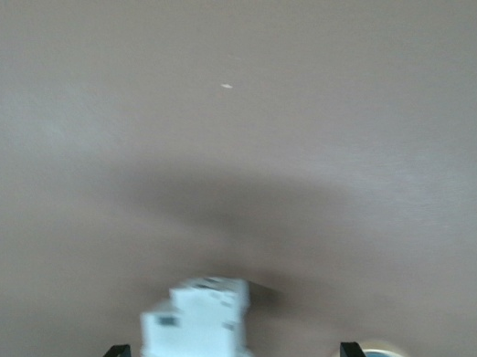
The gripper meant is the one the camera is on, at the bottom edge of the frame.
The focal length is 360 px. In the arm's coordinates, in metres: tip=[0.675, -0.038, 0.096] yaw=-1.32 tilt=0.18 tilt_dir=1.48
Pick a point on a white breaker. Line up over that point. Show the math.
White breaker: pixel (195, 341)
Going straight down, the gripper lands at: (266, 292)
Error right in the image ~ -0.044 m
Error up in the image ~ -0.026 m
Image right, in the arm's axes = (cos(yaw), sin(yaw)) = (cos(-1.32), sin(-1.32)) = (0.248, -0.969)
Image up, in the arm's axes = (-sin(yaw), cos(yaw)) = (0.969, 0.248)
Move = error right * image right + error up * image up = -0.044 * (0.248, -0.969) + (-0.026) * (0.969, 0.248) = (-0.036, 0.036) m
New position = tip + move = (0.675, -0.038) + (-0.036, 0.036) = (0.639, -0.002) m
Length of the move = sqrt((-0.036)**2 + 0.036**2) = 0.051 m
Lined up already (within 0.02 m)? 0.051 >= 0.02, so no
